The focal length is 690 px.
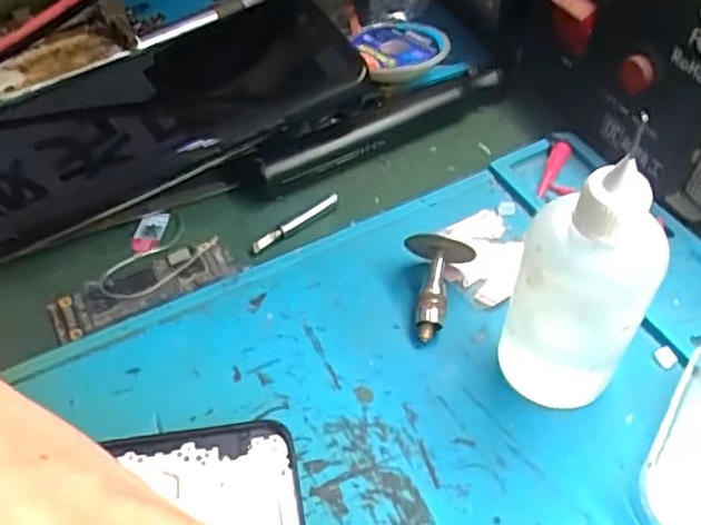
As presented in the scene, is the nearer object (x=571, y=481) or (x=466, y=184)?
(x=571, y=481)

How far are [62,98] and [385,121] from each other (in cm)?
14.1

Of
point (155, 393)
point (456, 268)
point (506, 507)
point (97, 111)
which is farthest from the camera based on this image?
point (97, 111)

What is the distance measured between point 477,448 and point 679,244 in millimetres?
108

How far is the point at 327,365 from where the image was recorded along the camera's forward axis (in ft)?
0.722

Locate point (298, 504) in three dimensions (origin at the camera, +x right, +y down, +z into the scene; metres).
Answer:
(-0.014, 0.067, 0.191)

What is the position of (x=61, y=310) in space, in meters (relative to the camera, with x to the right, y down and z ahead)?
(-0.098, 0.017, 0.235)

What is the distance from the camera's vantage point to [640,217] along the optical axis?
163 mm

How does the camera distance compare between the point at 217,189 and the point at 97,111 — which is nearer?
the point at 217,189

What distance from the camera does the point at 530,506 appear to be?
0.191 metres

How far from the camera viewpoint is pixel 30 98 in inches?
11.60

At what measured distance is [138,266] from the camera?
0.243 m

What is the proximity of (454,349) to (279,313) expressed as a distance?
0.060m

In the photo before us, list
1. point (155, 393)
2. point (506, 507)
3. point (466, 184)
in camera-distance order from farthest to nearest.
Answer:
point (466, 184) → point (155, 393) → point (506, 507)

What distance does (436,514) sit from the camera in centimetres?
19.0

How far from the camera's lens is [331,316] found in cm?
23.2

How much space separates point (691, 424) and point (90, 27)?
295 millimetres

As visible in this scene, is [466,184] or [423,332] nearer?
[423,332]

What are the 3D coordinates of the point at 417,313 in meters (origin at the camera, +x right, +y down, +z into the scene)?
(0.022, 0.017, 0.225)

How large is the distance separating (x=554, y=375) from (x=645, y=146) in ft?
0.320

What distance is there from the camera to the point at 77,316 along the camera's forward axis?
233 millimetres

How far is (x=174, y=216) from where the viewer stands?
266 mm

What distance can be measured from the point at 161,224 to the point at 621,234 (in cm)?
17.0
